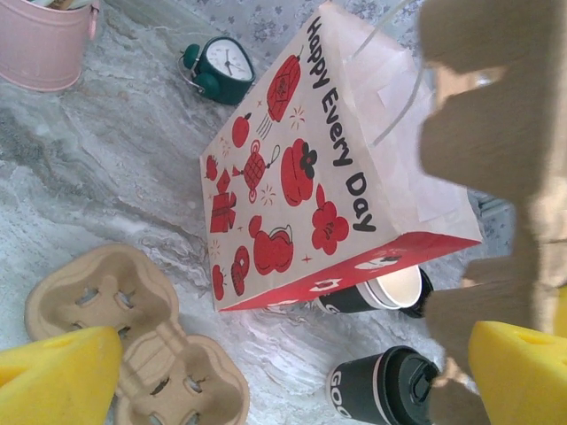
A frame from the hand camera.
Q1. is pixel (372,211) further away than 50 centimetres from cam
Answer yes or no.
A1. No

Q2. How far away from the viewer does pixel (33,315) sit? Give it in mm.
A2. 264

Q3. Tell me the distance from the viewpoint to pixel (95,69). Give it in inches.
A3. 17.2

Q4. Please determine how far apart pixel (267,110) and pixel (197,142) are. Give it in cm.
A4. 17.4

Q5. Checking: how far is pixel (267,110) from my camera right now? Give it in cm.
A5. 34.6

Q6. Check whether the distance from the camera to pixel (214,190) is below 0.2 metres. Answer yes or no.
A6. No

